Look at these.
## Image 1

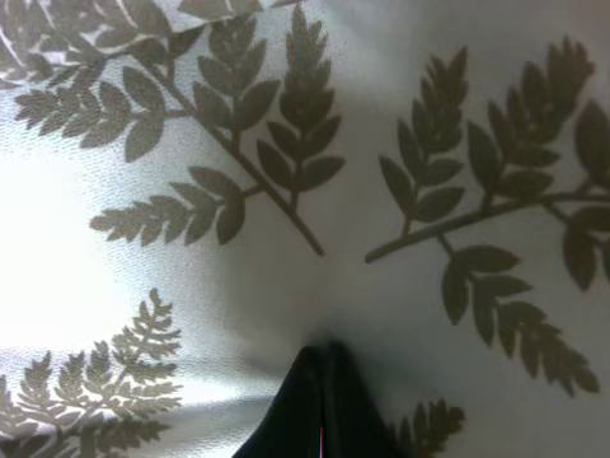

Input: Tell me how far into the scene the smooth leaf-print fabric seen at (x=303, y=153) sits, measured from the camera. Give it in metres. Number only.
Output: 0.083
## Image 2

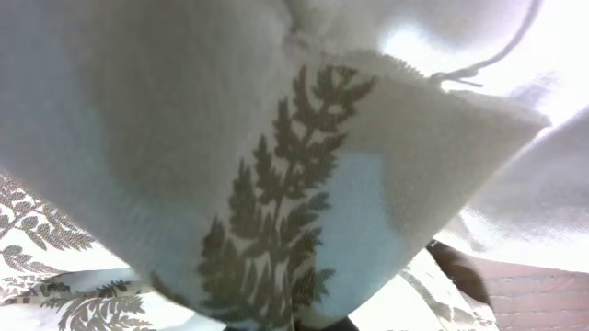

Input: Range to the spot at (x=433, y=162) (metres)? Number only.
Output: 0.071
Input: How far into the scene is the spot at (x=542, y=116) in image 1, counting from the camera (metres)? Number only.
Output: 0.075
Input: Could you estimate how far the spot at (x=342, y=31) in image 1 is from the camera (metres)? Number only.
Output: 0.078
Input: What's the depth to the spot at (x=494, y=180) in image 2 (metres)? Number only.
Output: 0.071
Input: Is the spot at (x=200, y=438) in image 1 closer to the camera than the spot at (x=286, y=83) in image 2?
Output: no
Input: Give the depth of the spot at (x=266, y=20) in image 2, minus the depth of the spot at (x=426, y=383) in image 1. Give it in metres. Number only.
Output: -0.025
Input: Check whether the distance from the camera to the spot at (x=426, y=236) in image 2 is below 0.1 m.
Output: yes
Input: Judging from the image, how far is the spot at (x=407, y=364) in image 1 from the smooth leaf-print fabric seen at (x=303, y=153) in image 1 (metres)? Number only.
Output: 0.049
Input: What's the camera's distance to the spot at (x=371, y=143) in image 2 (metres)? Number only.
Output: 0.071
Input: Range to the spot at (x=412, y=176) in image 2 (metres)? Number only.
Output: 0.072
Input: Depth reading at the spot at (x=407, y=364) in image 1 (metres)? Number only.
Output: 0.085
